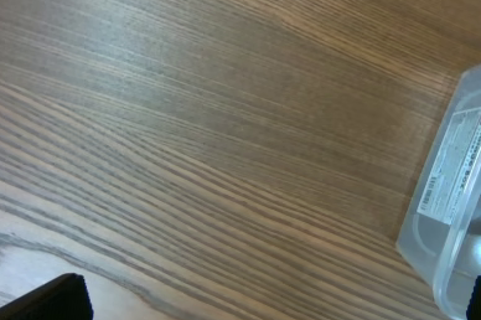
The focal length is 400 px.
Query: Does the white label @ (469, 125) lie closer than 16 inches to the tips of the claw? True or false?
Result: True
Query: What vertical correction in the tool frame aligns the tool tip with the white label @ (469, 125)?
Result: 1.1 inches down
